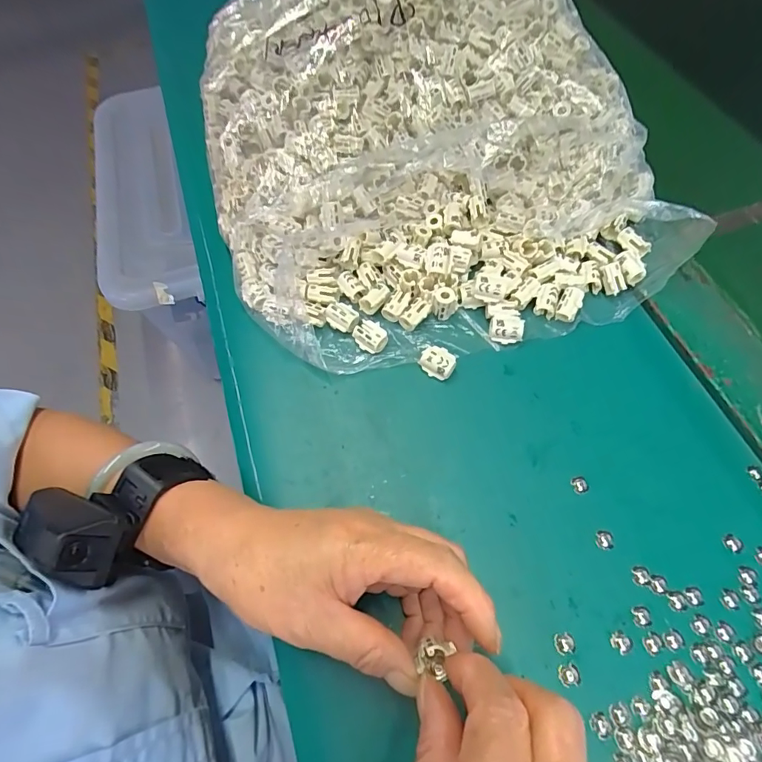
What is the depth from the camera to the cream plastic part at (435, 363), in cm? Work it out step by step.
Edges: (421, 354), (455, 369)
Real size across the view ≈ 2.5 cm
Apparent size = √((455 - 421)² + (369 - 354)²) = 37 px
Focal length ≈ 460 px
Distance from the camera = focal length · real size / apparent size = 460 · 2.5 / 37 = 31.1 cm
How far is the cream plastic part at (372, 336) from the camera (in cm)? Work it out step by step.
Edges: (356, 325), (382, 350)
Real size across the view ≈ 2.5 cm
Apparent size = √((382 - 356)² + (350 - 325)²) = 36 px
Distance from the camera = focal length · real size / apparent size = 460 · 2.5 / 36 = 31.9 cm
